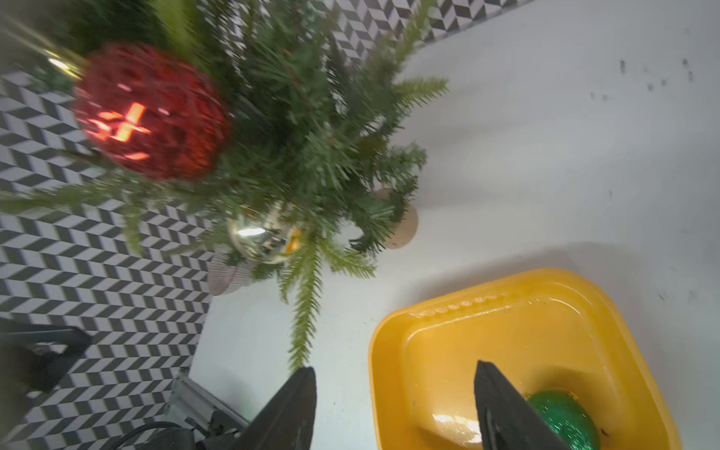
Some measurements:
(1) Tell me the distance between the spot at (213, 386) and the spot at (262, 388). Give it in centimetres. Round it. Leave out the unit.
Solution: 15
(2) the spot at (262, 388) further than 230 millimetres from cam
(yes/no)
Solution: yes
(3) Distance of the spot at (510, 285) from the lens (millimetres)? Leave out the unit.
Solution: 250
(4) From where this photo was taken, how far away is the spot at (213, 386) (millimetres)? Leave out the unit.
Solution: 505
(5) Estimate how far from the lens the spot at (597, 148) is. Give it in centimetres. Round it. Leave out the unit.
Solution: 29
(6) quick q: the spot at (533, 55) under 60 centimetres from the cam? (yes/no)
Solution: yes
